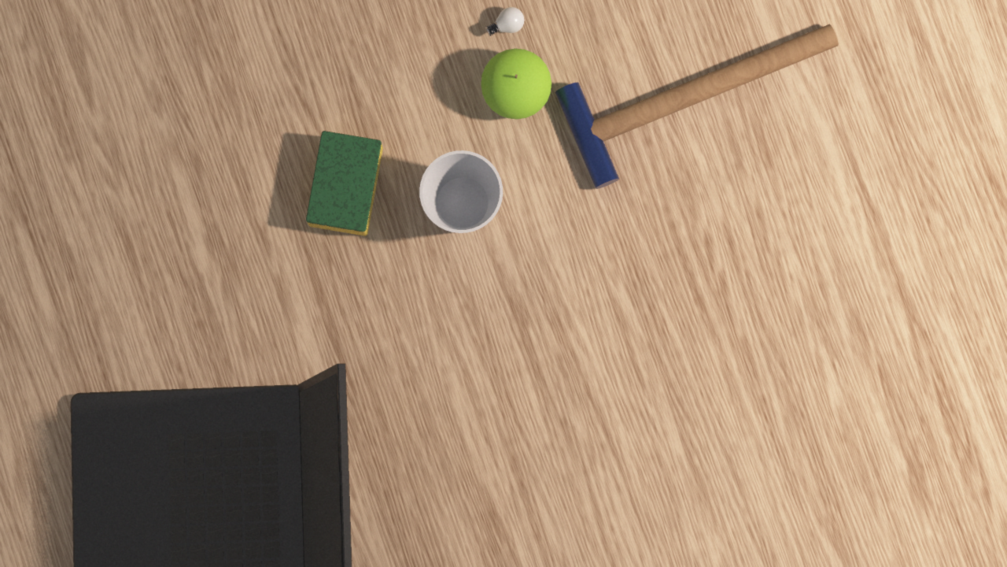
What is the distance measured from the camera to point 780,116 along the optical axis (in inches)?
110.02

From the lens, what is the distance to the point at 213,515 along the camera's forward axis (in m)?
2.733

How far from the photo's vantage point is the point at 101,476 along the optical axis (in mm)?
2740

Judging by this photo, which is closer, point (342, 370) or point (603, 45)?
point (342, 370)

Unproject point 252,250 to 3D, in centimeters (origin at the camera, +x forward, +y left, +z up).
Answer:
(278.0, 26.2, 3.5)

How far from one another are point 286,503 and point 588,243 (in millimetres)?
412

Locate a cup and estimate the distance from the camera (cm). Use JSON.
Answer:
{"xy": [461, 191], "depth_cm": 278.2}

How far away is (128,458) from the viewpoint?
107.94 inches

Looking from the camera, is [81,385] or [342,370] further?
[81,385]

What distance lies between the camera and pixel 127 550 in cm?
273.0

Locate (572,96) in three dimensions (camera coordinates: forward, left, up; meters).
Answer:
(2.771, -0.072, 0.194)

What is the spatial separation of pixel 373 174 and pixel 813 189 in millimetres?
459

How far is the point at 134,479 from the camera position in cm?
273.9

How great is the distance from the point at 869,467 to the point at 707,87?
1.400ft

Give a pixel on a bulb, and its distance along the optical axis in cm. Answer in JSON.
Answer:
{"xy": [507, 22], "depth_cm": 278.2}

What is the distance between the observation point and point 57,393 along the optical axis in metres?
2.762

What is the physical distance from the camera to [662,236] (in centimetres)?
278.0

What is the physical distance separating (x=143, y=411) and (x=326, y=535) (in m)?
0.273
